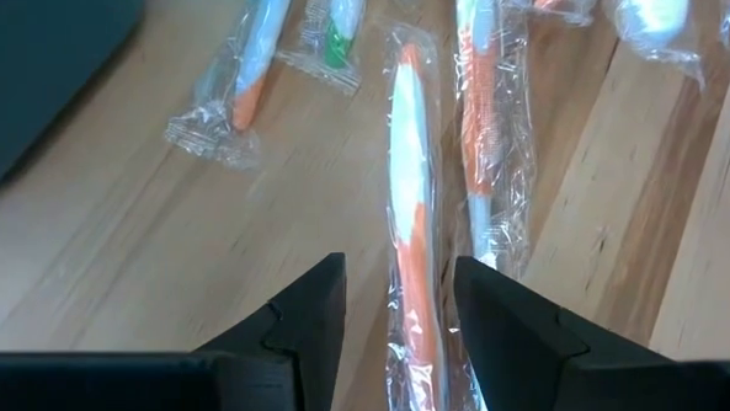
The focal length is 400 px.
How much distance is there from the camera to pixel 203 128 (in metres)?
0.14

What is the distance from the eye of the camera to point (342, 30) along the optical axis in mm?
154

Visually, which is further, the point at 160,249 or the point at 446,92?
the point at 446,92

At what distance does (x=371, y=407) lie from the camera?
0.12m

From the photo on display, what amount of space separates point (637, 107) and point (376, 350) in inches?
5.32

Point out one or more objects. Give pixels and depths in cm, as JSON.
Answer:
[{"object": "orange-and-white wrapped toothbrush", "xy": [413, 219], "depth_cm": 13.1}]

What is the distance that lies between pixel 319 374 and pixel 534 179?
0.348ft

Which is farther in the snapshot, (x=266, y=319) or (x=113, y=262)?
(x=113, y=262)

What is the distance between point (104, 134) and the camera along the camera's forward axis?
0.14m

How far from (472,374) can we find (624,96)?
0.399 ft

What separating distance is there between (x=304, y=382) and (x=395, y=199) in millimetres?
81

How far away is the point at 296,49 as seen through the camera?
0.496 feet

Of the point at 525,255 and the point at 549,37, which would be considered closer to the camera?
the point at 525,255

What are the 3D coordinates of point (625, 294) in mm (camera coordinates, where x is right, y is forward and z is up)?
(87, 132, -30)

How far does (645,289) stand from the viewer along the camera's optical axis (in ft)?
0.43

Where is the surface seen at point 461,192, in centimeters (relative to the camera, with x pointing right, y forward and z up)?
(3.3, 13.9, 0.4)

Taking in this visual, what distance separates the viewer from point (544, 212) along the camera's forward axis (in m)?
0.14

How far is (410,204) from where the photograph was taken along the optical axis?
133 mm
